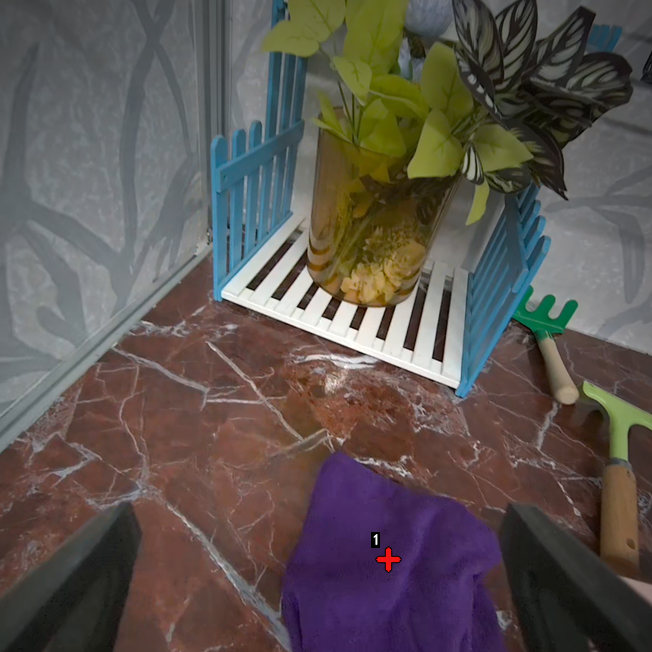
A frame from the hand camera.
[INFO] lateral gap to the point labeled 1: Right 5 centimetres.
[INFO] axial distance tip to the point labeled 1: 9 centimetres.
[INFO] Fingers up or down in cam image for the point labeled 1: Down.
